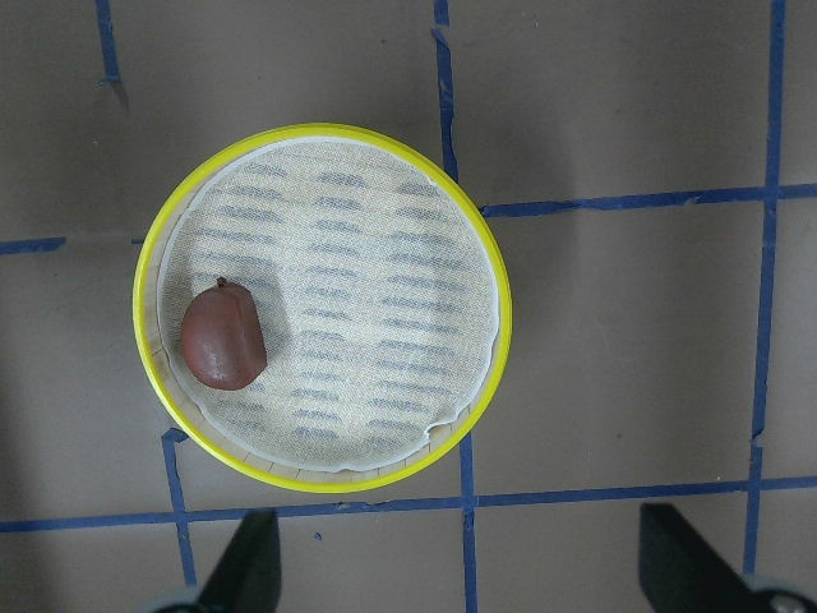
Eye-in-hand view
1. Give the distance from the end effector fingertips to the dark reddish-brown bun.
About 22.8 cm
